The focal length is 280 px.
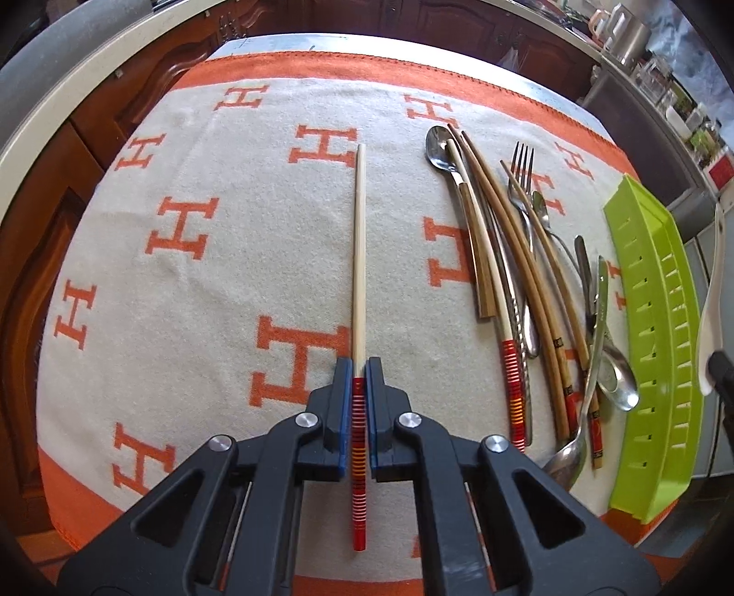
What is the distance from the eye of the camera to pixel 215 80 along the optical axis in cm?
21.6

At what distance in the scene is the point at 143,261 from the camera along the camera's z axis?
0.454 feet

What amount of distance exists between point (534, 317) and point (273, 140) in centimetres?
21.3

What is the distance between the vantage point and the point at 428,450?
0.07m

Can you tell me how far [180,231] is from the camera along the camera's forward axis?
5.82 inches

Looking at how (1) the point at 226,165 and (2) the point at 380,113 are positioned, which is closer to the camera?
(1) the point at 226,165

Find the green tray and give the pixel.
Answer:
(652, 349)

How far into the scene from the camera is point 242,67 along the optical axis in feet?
0.75

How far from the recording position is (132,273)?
0.442 ft

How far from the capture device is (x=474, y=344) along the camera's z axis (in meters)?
0.14

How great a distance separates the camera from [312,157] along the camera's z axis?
0.17 m

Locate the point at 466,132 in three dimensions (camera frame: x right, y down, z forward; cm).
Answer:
(8.3, -12.1, 18.5)

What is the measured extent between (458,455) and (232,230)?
6.12 inches

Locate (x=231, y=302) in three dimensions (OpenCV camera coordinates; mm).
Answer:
(-66, 8, 136)

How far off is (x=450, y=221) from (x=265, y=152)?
0.14 meters

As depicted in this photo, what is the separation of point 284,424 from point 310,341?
5.8 centimetres

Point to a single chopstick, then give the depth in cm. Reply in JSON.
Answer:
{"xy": [359, 257], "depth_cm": 15.0}

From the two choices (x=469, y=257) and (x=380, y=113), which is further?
(x=380, y=113)
